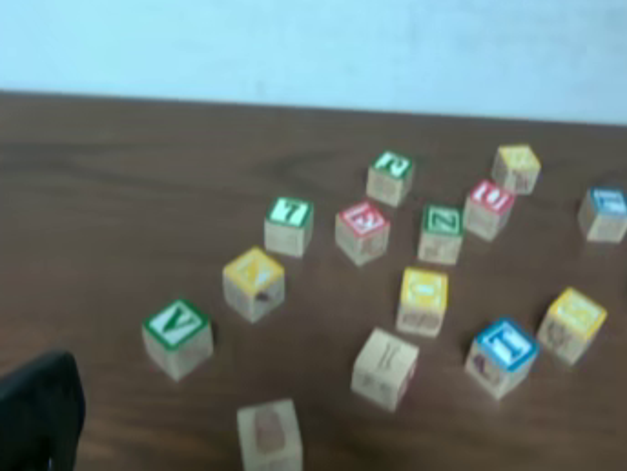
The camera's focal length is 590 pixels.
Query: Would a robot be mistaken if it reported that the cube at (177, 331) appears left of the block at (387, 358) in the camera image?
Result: no
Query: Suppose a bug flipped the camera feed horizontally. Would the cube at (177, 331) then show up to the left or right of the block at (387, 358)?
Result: right
